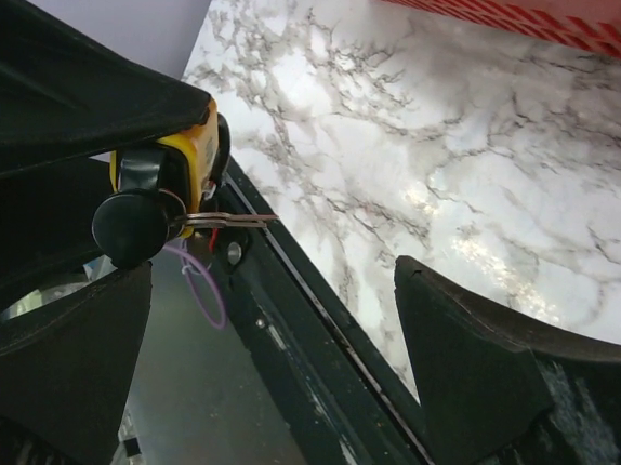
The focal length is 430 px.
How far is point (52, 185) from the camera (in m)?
0.167
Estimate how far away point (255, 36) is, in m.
0.583
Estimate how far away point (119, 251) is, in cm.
12.3
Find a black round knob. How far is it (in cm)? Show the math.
Location: (131, 221)
Edges: (114, 195), (150, 258)
Apparent size = √((150 − 114)² + (258 − 195)²) = 73 px
Physical size ≈ 2.1 cm
Distance = focal length × physical size ÷ apparent size = 430 × 2.1 ÷ 73 = 12.4 cm
